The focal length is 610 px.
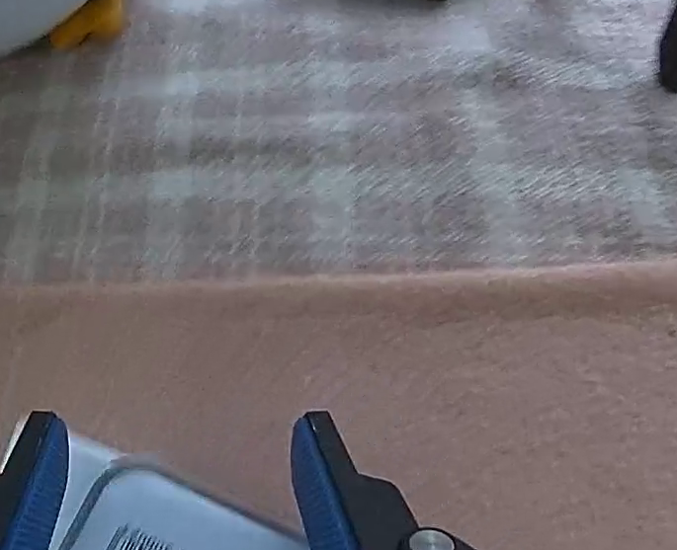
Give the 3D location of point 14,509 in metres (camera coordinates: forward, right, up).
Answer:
(0.074, -0.045, -0.035)

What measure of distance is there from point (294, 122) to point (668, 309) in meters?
0.124

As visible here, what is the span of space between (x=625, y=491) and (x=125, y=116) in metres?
0.188

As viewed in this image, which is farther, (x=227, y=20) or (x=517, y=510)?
(x=227, y=20)

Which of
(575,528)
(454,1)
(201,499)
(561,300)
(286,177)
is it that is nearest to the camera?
(201,499)

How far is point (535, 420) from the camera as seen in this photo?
0.146 meters

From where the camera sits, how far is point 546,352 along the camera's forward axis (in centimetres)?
15.2

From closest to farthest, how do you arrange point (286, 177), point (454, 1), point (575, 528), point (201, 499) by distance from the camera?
point (201, 499) → point (575, 528) → point (286, 177) → point (454, 1)

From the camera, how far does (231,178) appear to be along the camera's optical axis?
6.97 inches

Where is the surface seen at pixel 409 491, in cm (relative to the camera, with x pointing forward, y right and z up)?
(14.1, 1.9, -5.2)

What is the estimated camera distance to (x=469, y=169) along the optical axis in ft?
0.566

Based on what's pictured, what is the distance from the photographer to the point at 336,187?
0.174 meters

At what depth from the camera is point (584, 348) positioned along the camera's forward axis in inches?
5.97

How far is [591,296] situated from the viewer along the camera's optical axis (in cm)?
15.6

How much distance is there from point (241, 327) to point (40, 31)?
0.132 metres

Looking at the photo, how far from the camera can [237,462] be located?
5.72 inches

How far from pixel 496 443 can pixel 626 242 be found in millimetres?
68

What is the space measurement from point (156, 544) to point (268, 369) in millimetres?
61

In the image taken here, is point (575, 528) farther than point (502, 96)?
No

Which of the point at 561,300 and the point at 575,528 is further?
the point at 561,300

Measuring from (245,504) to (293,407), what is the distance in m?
0.027

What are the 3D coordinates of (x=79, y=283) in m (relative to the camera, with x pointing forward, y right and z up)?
(0.165, -0.075, -0.003)

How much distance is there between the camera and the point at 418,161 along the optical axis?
0.573 ft
